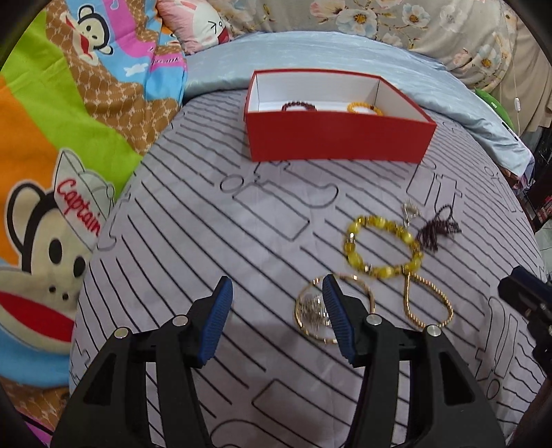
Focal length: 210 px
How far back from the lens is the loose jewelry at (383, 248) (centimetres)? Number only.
17.3
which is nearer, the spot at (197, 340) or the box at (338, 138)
spot at (197, 340)
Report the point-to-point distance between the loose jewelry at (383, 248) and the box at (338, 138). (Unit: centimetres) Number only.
12.4
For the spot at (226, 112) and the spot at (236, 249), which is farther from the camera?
spot at (226, 112)
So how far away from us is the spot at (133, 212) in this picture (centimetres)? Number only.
20.2
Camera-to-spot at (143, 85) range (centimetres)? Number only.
30.9
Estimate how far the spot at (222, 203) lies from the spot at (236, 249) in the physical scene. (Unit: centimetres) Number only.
5.5
